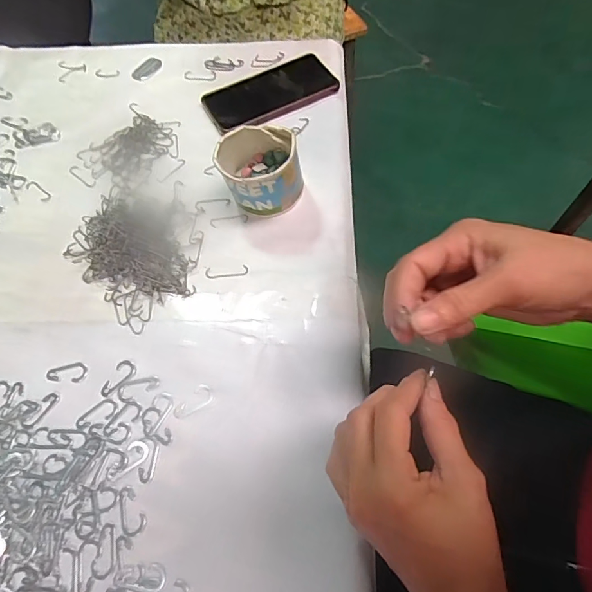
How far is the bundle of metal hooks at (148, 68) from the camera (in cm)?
59.7
